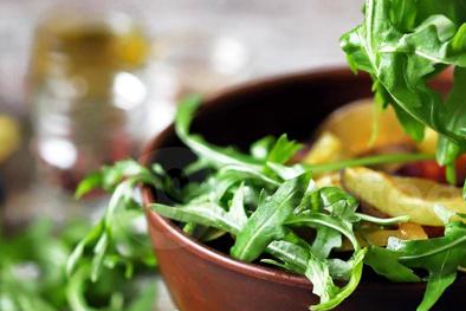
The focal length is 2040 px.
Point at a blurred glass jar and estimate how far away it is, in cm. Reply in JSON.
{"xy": [88, 90], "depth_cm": 83.5}
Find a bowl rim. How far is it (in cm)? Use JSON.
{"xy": [377, 282], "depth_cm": 58.9}
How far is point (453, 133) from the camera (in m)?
0.612
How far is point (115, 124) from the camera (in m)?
0.841
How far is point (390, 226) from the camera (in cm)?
62.0
